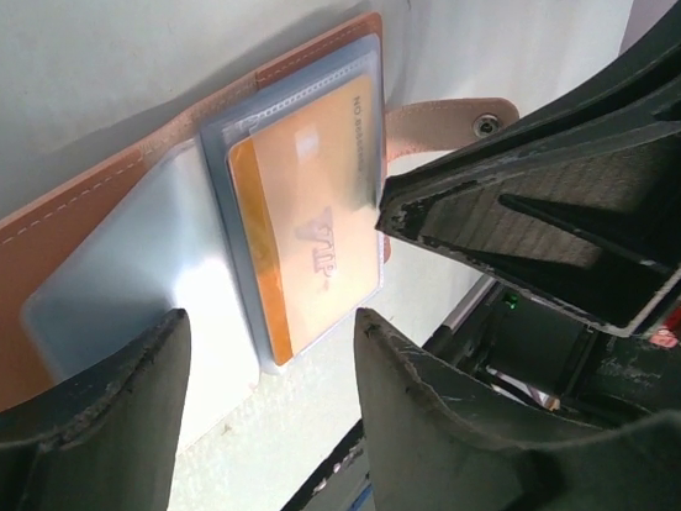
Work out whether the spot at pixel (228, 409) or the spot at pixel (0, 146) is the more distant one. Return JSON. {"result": "spot at pixel (228, 409)"}
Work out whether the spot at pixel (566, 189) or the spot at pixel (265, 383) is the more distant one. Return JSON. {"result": "spot at pixel (265, 383)"}
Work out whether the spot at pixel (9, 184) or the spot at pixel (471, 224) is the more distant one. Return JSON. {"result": "spot at pixel (471, 224)"}
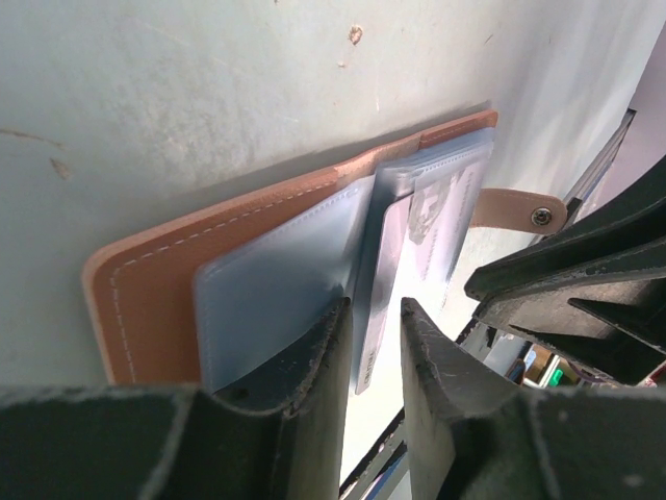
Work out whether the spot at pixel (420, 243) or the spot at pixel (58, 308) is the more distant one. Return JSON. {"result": "spot at pixel (420, 243)"}
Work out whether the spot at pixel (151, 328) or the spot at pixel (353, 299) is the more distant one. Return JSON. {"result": "spot at pixel (353, 299)"}
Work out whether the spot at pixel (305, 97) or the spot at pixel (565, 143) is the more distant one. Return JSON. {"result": "spot at pixel (565, 143)"}
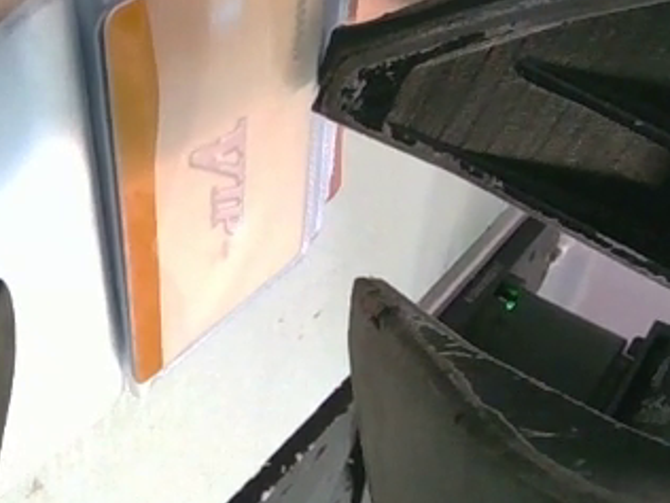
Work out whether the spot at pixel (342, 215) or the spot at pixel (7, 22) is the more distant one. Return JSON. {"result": "spot at pixel (342, 215)"}
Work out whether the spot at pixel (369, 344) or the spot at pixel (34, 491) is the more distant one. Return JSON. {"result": "spot at pixel (34, 491)"}
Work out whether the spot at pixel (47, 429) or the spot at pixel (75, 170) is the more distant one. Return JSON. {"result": "spot at pixel (47, 429)"}
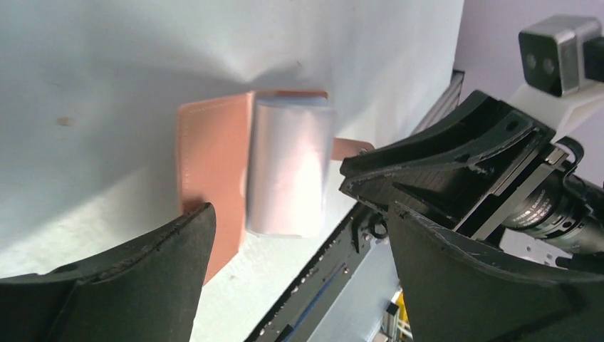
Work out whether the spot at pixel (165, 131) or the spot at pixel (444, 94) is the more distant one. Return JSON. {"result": "spot at pixel (444, 94)"}
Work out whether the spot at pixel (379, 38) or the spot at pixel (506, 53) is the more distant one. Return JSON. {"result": "spot at pixel (506, 53)"}
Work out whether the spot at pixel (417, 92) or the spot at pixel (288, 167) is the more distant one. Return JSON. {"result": "spot at pixel (417, 92)"}
